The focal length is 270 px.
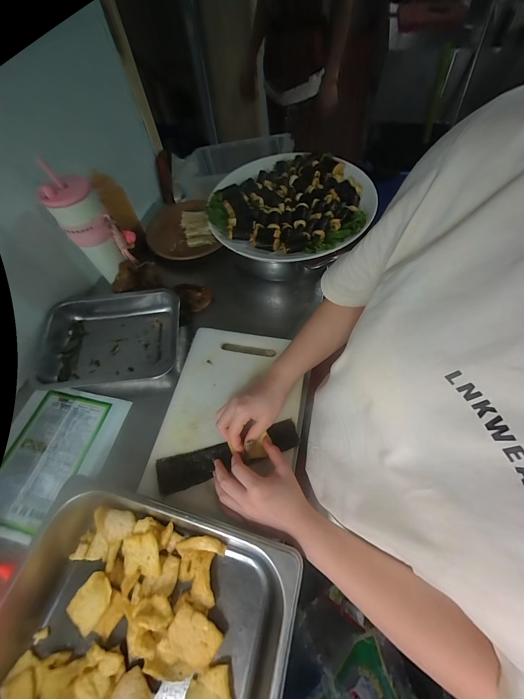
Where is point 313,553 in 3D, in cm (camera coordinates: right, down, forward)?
(5.9, 23.3, 30.9)

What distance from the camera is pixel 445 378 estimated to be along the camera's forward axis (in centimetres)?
16.8

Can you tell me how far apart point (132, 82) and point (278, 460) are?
2.841 ft

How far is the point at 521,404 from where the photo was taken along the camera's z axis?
0.466ft

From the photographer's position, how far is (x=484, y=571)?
14.5 cm

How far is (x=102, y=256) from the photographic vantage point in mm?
545

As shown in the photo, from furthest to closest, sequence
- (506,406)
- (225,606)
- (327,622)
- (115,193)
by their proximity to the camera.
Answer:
1. (327,622)
2. (115,193)
3. (225,606)
4. (506,406)

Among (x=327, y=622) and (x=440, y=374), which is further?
(x=327, y=622)

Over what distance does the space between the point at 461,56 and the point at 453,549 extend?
203.6cm

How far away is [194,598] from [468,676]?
279mm

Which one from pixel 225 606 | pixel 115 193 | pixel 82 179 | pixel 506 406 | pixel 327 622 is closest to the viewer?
pixel 506 406

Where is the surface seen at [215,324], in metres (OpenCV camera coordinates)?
(-0.108, -0.057, 0.621)

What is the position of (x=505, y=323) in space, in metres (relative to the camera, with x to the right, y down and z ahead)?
(0.129, -0.014, 0.143)

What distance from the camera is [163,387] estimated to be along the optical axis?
0.519m

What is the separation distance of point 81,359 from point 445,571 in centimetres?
59.8

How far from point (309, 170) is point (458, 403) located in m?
0.614

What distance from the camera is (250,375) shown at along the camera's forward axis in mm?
475

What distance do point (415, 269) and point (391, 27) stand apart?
2.186 metres

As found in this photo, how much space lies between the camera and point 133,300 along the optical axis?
0.546m

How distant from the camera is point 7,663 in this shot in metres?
0.321

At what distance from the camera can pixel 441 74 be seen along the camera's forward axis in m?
1.289

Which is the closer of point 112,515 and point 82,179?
point 112,515

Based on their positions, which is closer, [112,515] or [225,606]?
[225,606]
